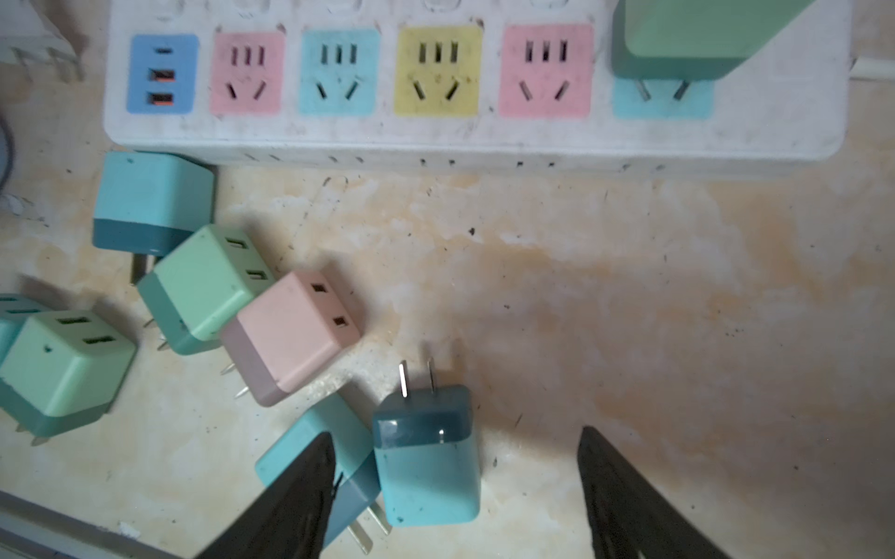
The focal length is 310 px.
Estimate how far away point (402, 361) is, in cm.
15.5
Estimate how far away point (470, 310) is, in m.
0.15
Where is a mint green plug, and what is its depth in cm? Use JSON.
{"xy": [91, 357], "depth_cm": 15.3}
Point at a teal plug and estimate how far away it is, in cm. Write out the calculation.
Location: (424, 437)
Endpoints: (374, 448), (475, 437)
Size in pixels = √((475 − 374)² + (448 − 437)²) = 102 px
Real size ≈ 4.2 cm
Depth = focal length × real size ÷ size in pixels = 310 × 4.2 ÷ 102 = 12.8 cm
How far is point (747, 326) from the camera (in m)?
0.14
